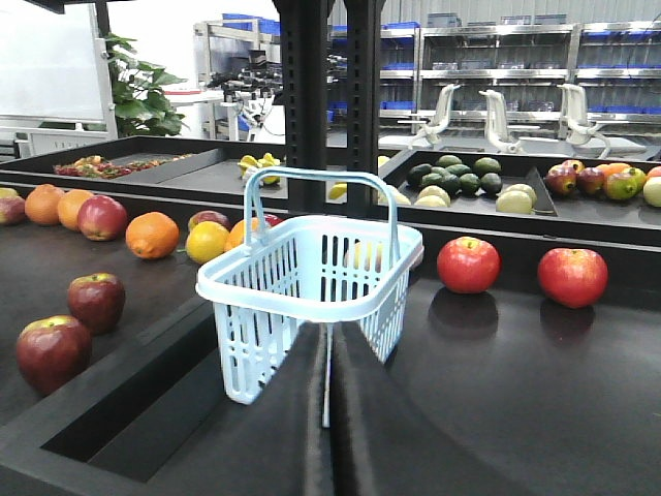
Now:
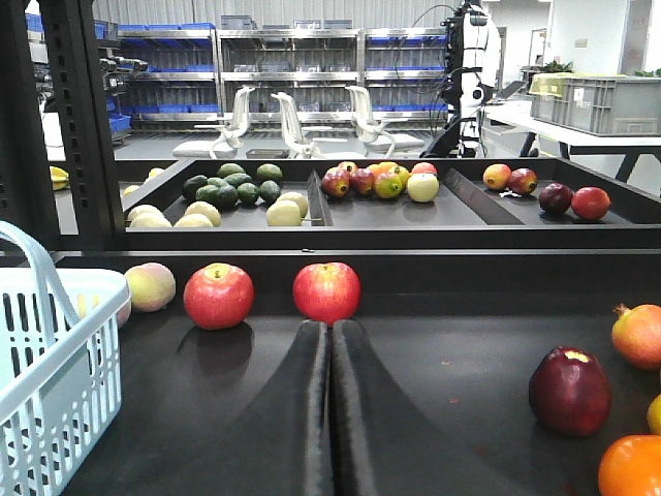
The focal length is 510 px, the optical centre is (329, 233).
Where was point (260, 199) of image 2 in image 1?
[481, 190]
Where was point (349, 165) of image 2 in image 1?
[575, 164]
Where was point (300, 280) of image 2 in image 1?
[547, 260]
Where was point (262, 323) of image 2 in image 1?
[503, 296]
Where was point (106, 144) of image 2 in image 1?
[376, 129]
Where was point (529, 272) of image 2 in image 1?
out of view
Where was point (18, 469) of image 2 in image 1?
hidden
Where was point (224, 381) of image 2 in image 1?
[479, 334]
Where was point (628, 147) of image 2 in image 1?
out of view
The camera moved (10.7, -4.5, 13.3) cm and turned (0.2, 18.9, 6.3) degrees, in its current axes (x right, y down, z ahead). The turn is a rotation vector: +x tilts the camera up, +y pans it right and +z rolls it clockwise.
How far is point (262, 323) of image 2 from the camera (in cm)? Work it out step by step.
Same point in image 1: (503, 296)
Lens distortion: small
Without the rotation = (503, 296) rotated by (-0.2, -18.9, -6.3) degrees = (334, 285)
Shift in x = 334 − 262 = 72 px
Pixels from centre = 334 − 329 = 5 px
Depth = (focal length × move right − pixels from centre × move ahead) / shift = (510 × 10.7 − 5 × 13.3) / 72 = (5457 − 66.5) / 72 = 5390.5 / 72 = 74.9 cm
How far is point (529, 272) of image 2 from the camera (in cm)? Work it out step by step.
Same point in image 1: out of view, so can't triangulate
Depth by eye ≈ 83.8 cm
